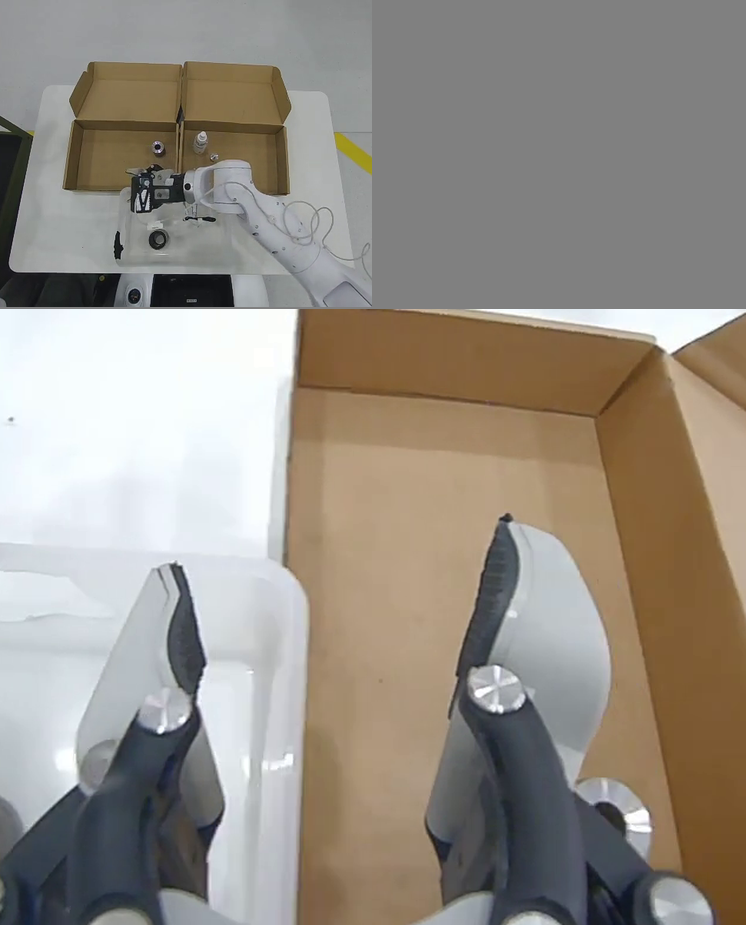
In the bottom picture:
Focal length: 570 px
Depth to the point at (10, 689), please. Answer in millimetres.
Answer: The point at (10, 689) is at a depth of 262 millimetres.
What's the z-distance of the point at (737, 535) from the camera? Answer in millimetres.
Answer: Seen from the camera, the point at (737, 535) lies at a depth of 286 millimetres.
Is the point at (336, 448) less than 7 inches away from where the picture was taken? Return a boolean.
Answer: false
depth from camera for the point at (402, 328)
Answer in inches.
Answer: The camera is separated from the point at (402, 328) by 11.8 inches.
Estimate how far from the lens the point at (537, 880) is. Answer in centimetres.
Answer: In this image, the depth of the point at (537, 880) is roughly 6.8 centimetres.
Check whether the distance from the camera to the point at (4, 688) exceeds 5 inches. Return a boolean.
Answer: true
